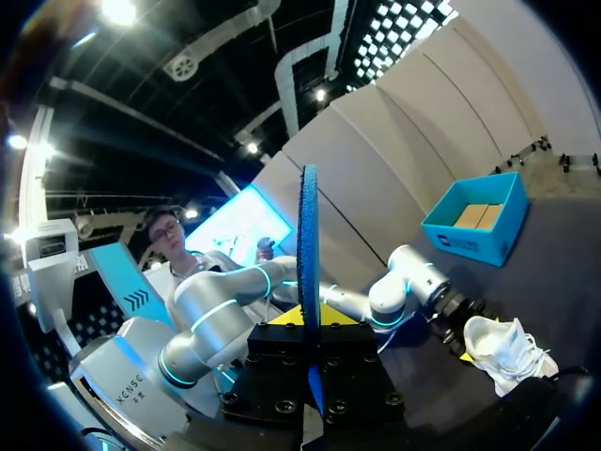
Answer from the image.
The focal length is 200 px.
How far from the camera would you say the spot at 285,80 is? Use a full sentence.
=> From the viewpoint of this photo, the spot at 285,80 is 4.027 meters away.
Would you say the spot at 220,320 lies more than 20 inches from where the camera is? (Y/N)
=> N.
